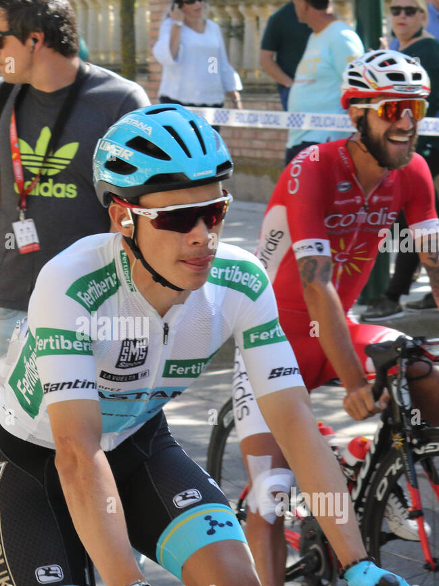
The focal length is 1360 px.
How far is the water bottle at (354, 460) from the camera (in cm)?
484.4
